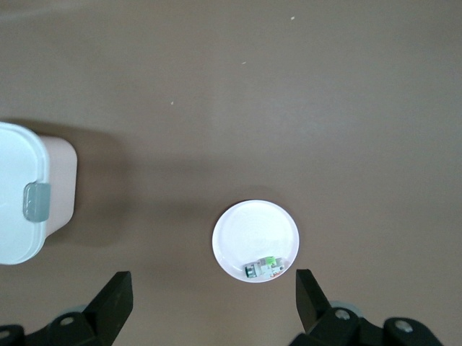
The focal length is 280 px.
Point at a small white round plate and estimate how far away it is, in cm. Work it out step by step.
Location: (255, 230)
Edge pixels: (212, 241), (298, 241)
Apparent size = 298 − 212 = 86 px
Actual size ≈ 18.4 cm
Distance from the camera = focal length × actual size / apparent size = 280 × 18.4 / 86 = 59.9 cm
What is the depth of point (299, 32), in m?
0.551
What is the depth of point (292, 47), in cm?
55.5
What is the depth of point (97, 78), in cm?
57.3
